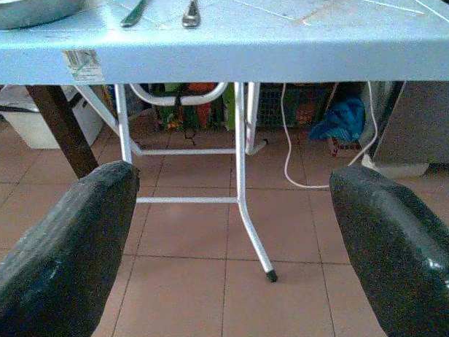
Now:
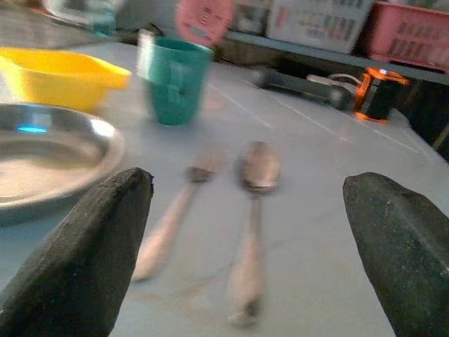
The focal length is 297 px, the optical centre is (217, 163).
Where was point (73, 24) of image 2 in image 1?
out of view
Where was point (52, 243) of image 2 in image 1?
on the gripper
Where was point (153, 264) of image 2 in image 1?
[132, 19]
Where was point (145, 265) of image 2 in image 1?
[128, 20]
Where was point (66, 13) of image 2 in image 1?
out of view
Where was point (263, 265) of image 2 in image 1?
[200, 10]
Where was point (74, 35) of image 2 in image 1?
out of view
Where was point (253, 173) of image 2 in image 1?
out of view
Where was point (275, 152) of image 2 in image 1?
out of view
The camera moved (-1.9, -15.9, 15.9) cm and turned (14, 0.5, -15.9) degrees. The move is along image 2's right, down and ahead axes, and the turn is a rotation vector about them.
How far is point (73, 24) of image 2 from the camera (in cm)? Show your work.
Match in image 1: out of view, so can't triangulate
Depth ~ 94.8 cm
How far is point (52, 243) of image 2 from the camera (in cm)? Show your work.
Match in image 1: it moves with the camera, so can't triangulate
Depth ~ 6.1 cm
